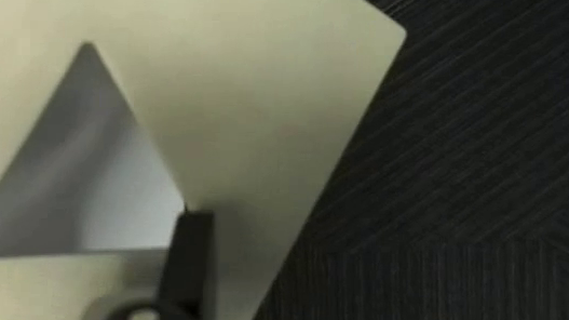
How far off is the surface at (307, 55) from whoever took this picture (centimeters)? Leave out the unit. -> 17.0
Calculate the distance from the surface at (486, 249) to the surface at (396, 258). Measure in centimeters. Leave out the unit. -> 14.8
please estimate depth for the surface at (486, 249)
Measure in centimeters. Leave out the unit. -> 119.7
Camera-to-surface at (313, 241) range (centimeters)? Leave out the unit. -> 111.4
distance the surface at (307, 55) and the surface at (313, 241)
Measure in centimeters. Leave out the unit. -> 95.4
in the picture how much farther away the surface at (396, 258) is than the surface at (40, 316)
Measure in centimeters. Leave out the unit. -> 99.7
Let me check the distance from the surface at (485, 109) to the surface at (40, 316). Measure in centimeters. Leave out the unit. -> 108.9
